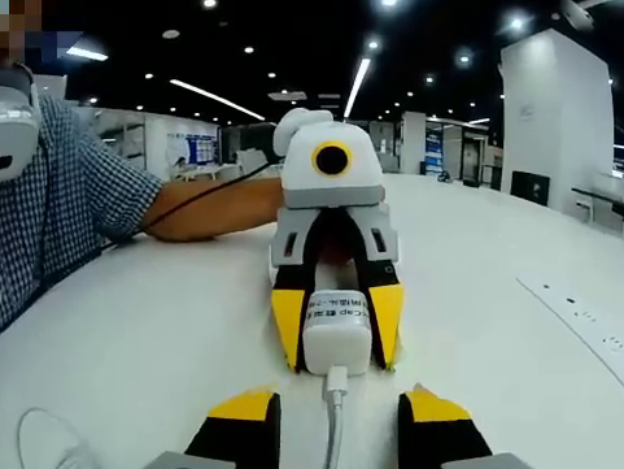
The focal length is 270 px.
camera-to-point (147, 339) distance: 16.7cm.
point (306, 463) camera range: 8.7cm.
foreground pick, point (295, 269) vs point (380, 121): Point (295, 269).
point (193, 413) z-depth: 11.0cm.
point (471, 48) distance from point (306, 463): 452.2cm.
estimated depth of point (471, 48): 279.2cm.
